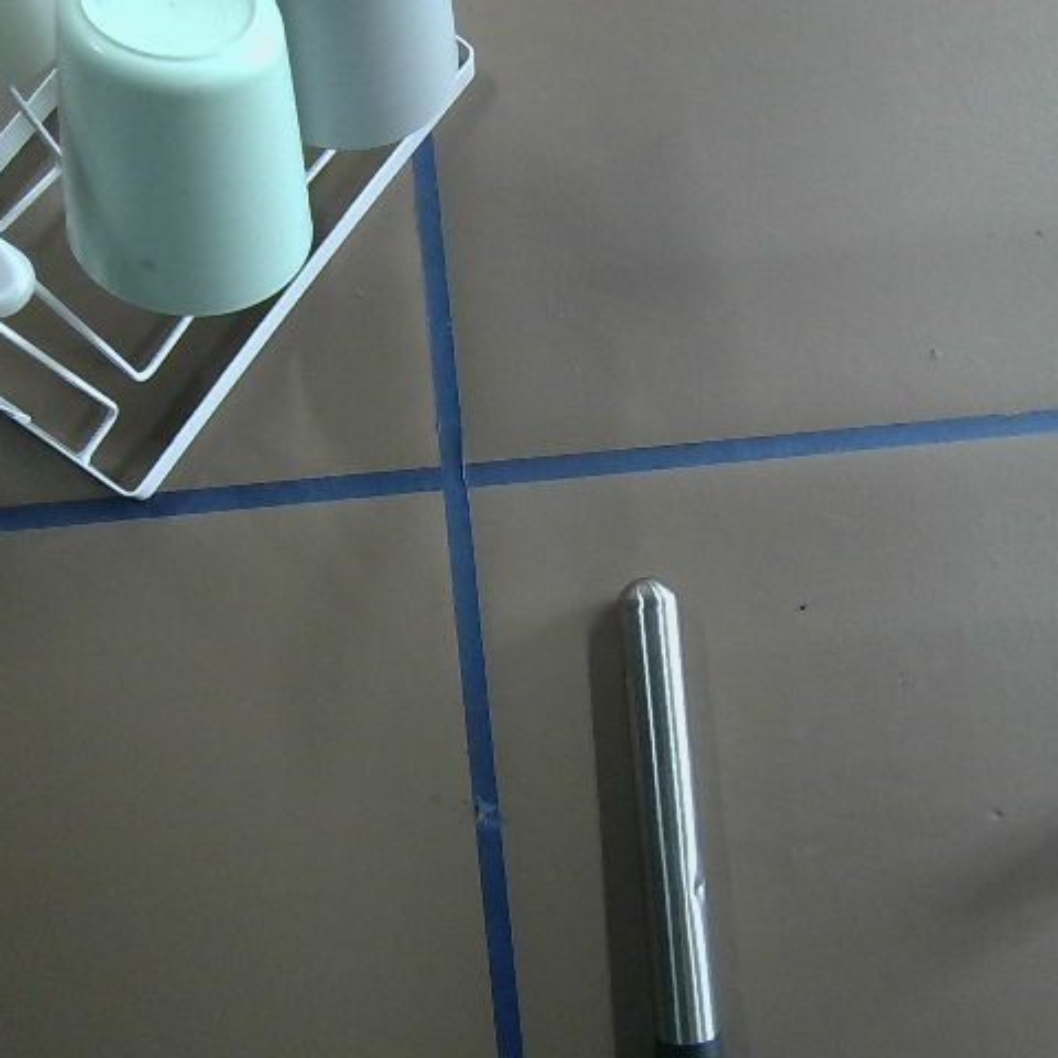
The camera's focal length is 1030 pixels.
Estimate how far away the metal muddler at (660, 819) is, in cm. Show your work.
Physical size ≈ 2.0 cm
Edge pixels: (642, 821), (695, 817)
Apparent size = √((695 - 642)² + (821 - 817)²) = 53 px
Distance from the camera = focal length × physical size / apparent size = 1030 × 2.0 / 53 = 38.9 cm
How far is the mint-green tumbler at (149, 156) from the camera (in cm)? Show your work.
Physical size ≈ 6.6 cm
Edge pixels: (63, 160), (301, 151)
Apparent size = √((301 - 63)² + (160 - 151)²) = 238 px
Distance from the camera = focal length × physical size / apparent size = 1030 × 6.6 / 238 = 28.6 cm
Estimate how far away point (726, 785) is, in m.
0.41
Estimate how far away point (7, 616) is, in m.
0.40
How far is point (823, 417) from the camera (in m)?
0.42
